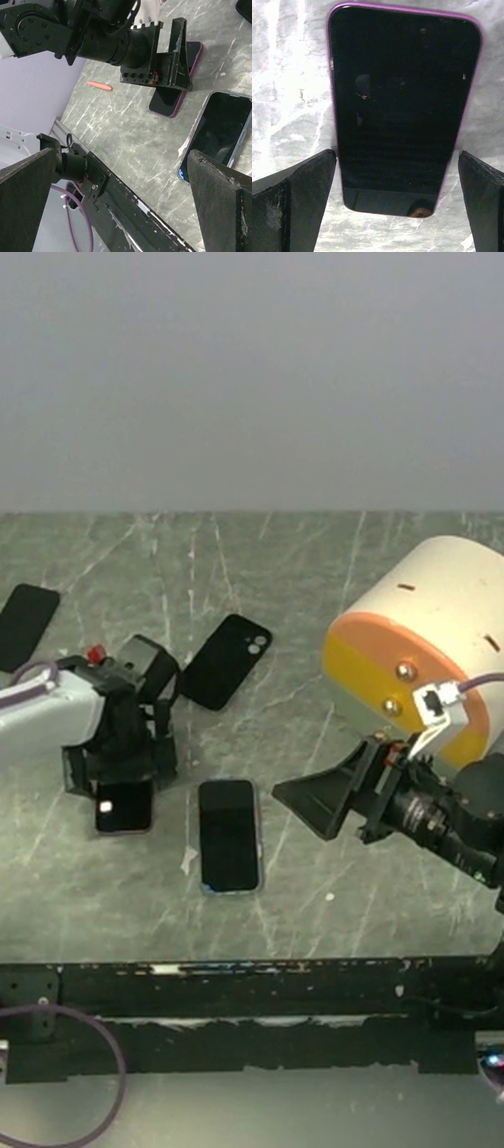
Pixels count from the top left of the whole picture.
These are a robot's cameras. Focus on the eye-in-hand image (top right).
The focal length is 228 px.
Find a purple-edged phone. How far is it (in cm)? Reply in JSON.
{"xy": [404, 110], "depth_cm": 12.9}
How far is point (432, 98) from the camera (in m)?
0.124
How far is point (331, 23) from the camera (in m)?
0.106
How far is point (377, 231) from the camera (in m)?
0.206
